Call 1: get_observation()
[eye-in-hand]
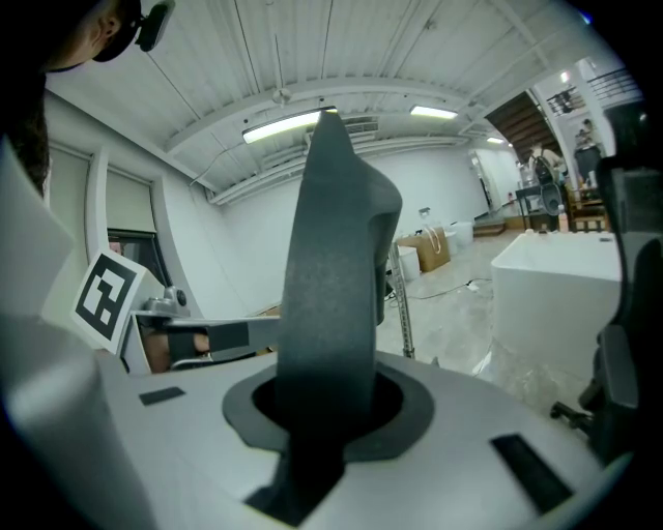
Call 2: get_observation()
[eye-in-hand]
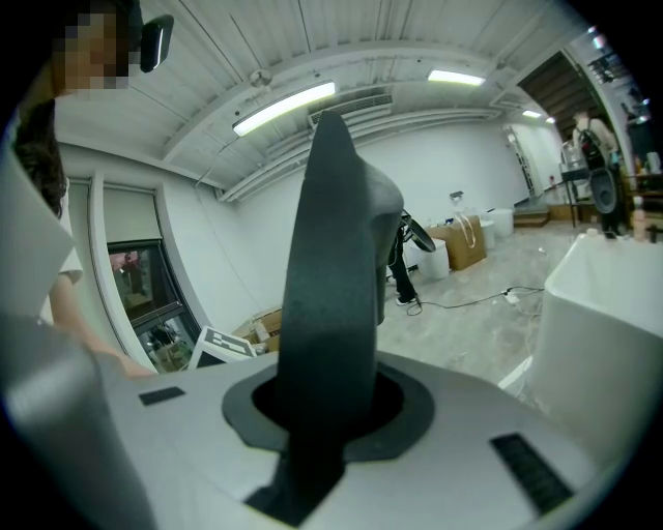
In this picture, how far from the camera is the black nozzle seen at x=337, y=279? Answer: 0.06 meters, roughly.
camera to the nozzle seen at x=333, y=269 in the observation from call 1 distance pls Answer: I'd say 0.06 meters.
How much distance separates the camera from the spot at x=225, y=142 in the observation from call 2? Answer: 1.51 meters, roughly.
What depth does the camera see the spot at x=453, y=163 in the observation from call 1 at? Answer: Approximately 3.04 meters.
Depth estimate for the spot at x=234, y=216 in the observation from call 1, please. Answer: It's about 2.61 meters away.
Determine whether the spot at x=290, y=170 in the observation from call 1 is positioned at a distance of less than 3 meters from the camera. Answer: Yes
